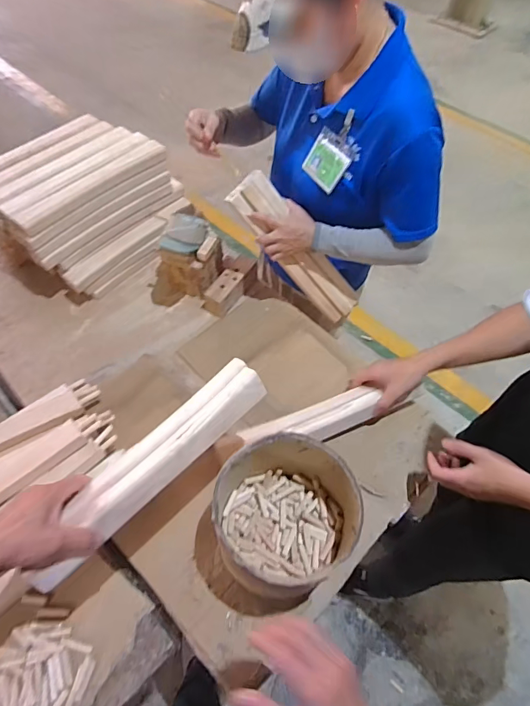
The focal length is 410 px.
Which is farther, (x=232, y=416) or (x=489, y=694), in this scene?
(x=489, y=694)

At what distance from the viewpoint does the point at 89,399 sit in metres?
0.815

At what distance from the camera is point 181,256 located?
2.935 feet

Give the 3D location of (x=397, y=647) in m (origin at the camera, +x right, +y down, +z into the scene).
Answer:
(0.406, 0.902, 1.233)

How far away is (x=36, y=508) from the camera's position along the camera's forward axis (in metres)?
0.446

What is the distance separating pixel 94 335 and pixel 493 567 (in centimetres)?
96.3

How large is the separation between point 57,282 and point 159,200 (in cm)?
31.9

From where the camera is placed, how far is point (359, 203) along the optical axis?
79.5 centimetres

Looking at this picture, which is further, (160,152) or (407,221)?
(160,152)

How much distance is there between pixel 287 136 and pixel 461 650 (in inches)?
59.35

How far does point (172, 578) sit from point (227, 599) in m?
0.099

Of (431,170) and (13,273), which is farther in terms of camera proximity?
(13,273)

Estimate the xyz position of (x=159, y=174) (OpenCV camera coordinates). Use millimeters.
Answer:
(-248, -418, 991)

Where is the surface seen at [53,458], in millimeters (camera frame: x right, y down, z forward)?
(-358, 179, 693)

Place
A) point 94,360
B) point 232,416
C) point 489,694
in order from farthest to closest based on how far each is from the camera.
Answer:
point 489,694
point 94,360
point 232,416

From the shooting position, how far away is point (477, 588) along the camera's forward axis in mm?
1306

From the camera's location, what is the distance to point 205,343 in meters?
0.939

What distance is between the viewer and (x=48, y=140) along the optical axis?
957 millimetres

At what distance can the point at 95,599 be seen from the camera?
0.653 metres

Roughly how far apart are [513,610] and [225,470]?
127.2cm

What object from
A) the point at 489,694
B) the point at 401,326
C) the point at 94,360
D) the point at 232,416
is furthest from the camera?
the point at 401,326

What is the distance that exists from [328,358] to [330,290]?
0.153 meters

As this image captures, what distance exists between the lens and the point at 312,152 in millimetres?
822
